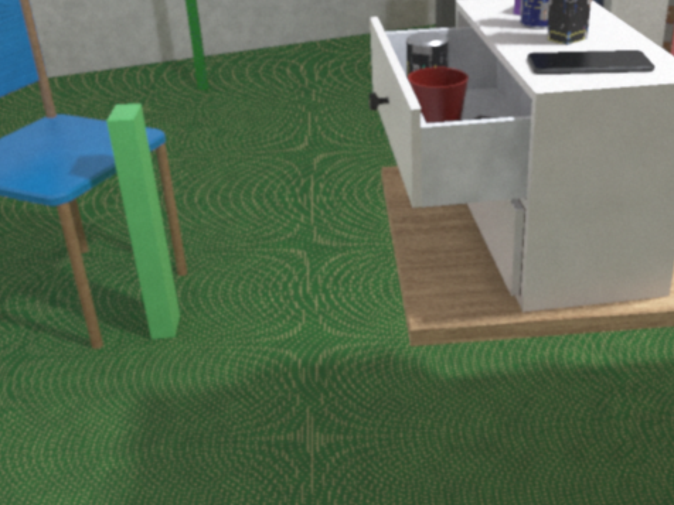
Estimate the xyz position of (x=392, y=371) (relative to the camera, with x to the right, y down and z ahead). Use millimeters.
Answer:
(142, 299, 2076)

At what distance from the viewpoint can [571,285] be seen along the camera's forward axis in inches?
43.21

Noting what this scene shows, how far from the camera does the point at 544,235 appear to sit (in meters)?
1.054

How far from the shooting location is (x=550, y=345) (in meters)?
2.119

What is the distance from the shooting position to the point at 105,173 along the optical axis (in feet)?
6.940

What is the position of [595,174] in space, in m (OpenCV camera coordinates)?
(0.326, -0.098, 1.014)

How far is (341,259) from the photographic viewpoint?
255.1 cm

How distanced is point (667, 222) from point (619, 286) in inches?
4.32

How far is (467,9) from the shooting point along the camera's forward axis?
1.289m

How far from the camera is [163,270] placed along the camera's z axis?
2162 millimetres

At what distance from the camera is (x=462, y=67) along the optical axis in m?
1.374

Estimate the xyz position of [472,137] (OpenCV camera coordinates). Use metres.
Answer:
(0.167, -0.141, 0.998)

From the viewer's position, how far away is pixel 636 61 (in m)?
1.007

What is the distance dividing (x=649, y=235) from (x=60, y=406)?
1.512 meters
